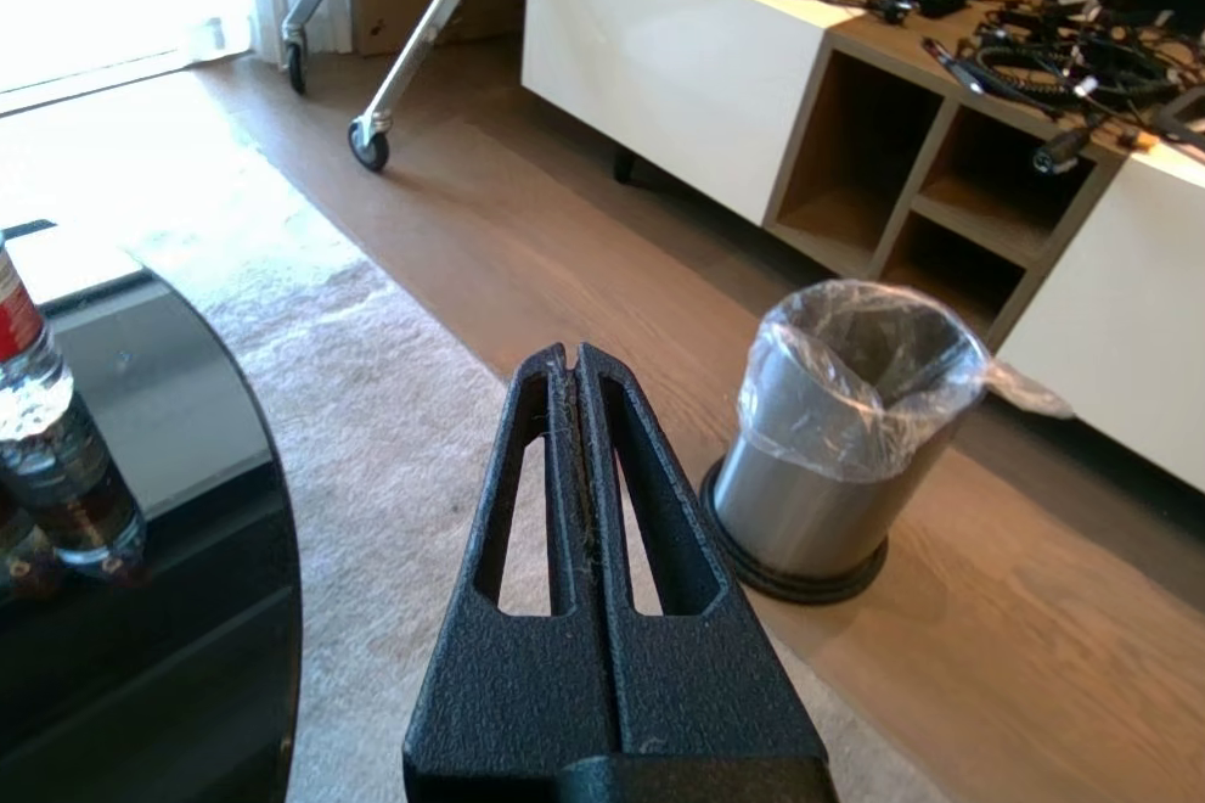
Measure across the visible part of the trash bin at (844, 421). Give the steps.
Physical size ~ 23.6 cm
Opposite edges: (761, 323), (909, 498)
Size in the image = sqrt((909 - 761)**2 + (498 - 323)**2) = 229 px
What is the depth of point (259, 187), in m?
1.48
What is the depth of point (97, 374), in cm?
50.8
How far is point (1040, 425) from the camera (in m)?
1.12
